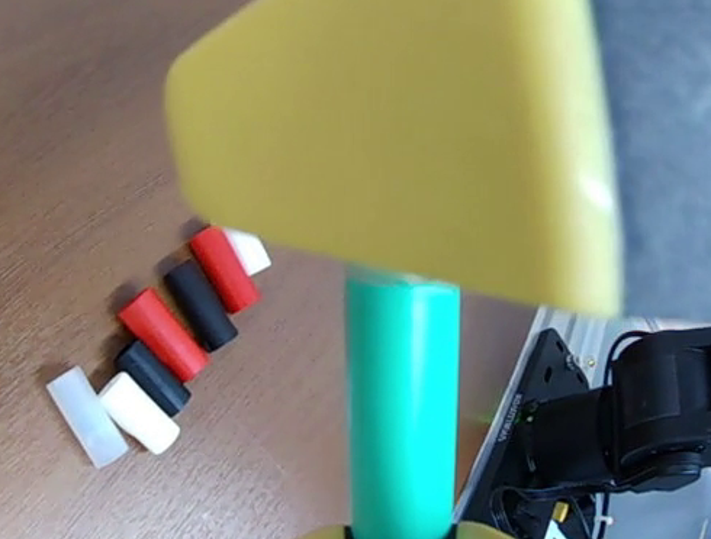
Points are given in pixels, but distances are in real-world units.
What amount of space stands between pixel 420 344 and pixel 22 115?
0.739 ft

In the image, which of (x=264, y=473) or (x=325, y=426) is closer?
(x=264, y=473)

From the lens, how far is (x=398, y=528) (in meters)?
0.078

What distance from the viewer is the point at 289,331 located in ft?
0.958

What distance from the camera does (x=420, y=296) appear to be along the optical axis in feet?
0.238

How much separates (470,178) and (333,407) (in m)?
0.263

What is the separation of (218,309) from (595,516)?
1.096 ft

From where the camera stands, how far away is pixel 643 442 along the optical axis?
288 mm

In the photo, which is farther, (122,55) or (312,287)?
(312,287)

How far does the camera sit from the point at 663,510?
0.516 m

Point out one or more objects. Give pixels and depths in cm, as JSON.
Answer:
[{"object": "tabletop", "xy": [31, 3], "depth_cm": 23.8}, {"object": "green pen", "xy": [404, 409], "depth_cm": 7.5}]

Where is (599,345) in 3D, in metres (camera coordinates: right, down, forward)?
(0.216, 0.069, 0.513)

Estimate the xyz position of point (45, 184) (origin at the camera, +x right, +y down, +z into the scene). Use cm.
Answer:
(-12.8, -3.3, 22.5)

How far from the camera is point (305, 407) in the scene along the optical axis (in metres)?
0.282

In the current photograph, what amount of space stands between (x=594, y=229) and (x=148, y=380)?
209 mm

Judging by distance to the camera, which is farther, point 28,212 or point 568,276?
point 28,212

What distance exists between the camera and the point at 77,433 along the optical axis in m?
0.200

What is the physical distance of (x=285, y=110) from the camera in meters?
0.048
